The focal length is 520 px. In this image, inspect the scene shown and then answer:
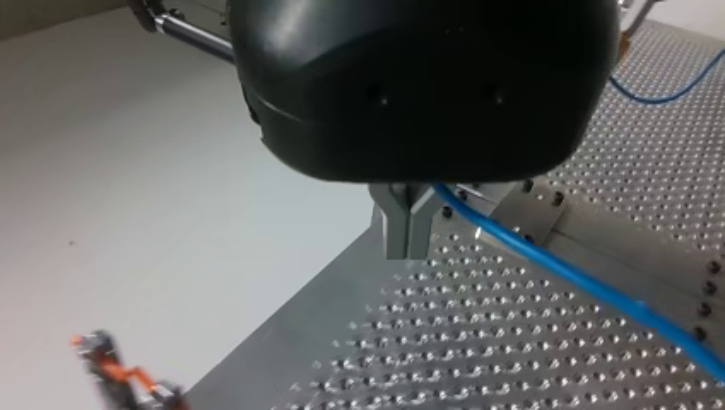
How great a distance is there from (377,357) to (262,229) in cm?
114.0

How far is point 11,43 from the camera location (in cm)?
209.1

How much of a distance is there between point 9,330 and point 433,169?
1301mm

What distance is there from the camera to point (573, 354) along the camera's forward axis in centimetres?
36.2

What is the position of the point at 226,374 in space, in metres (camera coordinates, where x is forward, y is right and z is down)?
(0.322, -0.088, 0.095)

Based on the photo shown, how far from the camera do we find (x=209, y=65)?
6.976ft

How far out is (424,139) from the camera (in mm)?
83

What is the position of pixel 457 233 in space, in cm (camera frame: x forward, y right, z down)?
(44.6, 7.6, 1.0)

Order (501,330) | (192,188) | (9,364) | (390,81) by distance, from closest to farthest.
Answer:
(390,81)
(501,330)
(9,364)
(192,188)

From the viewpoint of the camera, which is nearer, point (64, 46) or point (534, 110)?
point (534, 110)

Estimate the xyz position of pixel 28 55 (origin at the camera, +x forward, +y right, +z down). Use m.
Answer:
(2.028, -1.328, -0.648)

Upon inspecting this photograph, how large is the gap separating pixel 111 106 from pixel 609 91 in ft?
5.470

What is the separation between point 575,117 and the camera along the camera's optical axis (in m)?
0.082

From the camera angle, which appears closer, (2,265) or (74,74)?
(2,265)

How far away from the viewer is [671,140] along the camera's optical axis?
2.012 ft

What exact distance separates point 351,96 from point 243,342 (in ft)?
0.961

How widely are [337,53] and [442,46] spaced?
0.047ft

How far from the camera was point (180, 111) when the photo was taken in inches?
72.74

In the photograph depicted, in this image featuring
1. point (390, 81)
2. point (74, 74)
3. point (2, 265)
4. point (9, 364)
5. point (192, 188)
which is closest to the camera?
point (390, 81)

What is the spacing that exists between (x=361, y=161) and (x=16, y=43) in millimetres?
2552

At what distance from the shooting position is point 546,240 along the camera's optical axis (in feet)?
1.481

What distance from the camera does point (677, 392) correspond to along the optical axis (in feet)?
1.140

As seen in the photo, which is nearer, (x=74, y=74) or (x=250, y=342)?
(x=250, y=342)
